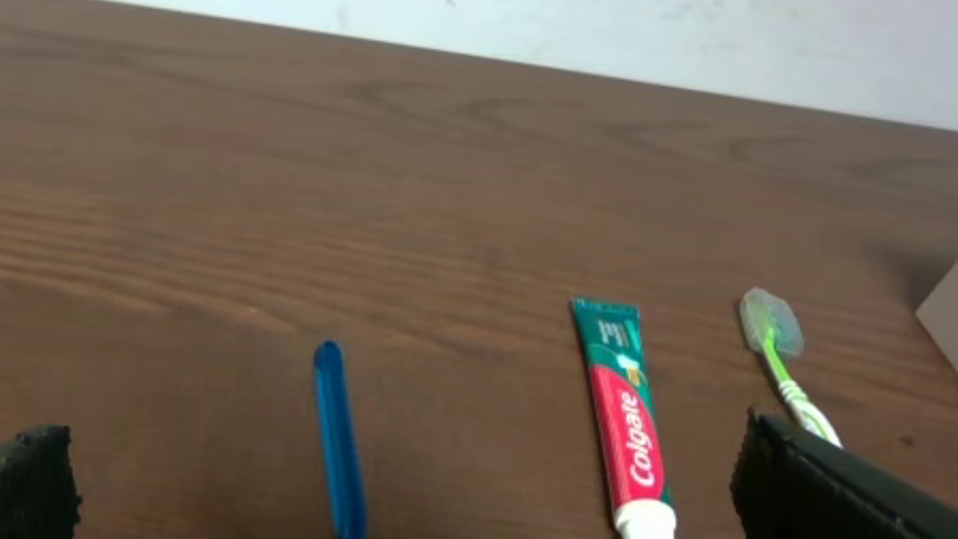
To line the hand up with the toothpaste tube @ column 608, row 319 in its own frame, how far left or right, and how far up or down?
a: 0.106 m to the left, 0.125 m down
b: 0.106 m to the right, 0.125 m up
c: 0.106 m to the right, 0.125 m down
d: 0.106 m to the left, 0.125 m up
c
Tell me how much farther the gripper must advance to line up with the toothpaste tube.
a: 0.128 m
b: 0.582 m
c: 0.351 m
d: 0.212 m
d
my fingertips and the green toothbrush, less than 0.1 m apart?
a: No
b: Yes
a
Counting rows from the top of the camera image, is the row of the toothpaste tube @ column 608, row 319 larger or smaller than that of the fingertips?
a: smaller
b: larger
a
